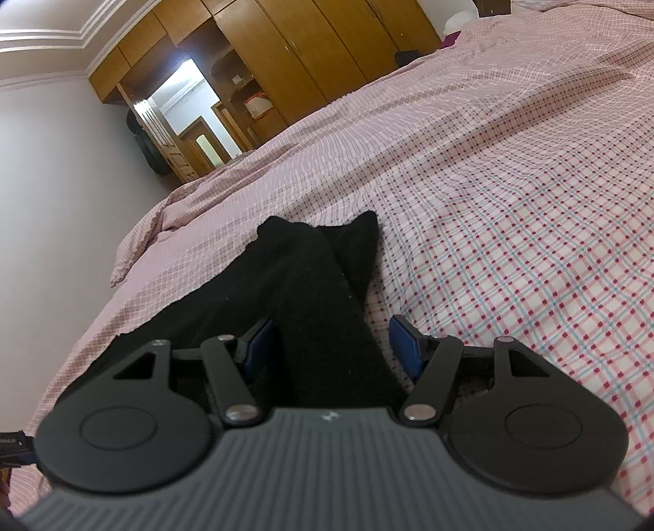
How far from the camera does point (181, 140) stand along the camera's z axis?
2.990m

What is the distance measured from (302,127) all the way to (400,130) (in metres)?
0.635

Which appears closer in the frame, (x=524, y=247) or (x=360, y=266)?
(x=524, y=247)

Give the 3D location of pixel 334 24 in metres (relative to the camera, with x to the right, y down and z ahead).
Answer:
(0.028, -2.013, 2.156)

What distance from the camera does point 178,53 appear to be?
247.4 centimetres

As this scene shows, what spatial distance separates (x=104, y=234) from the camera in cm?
195.5

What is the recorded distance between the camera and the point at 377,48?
7.413ft

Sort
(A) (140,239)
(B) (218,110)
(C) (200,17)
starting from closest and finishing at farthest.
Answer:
(A) (140,239)
(C) (200,17)
(B) (218,110)

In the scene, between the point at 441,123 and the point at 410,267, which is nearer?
the point at 410,267

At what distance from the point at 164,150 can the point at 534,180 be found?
310.7 cm

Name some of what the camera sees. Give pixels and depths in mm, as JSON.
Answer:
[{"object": "bedspread", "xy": [510, 204], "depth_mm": 155}, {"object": "lit doorway", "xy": [191, 114], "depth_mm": 3193}]

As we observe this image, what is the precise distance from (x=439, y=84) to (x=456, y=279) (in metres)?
0.534

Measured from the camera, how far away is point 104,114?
91.87 inches

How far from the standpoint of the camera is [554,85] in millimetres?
220

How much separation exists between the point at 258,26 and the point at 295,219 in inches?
108.33

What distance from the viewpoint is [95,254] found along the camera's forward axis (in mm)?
1804

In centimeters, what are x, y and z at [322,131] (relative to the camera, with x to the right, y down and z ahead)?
(-2.4, -34.3, 81.3)

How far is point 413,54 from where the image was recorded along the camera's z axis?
7.255 ft
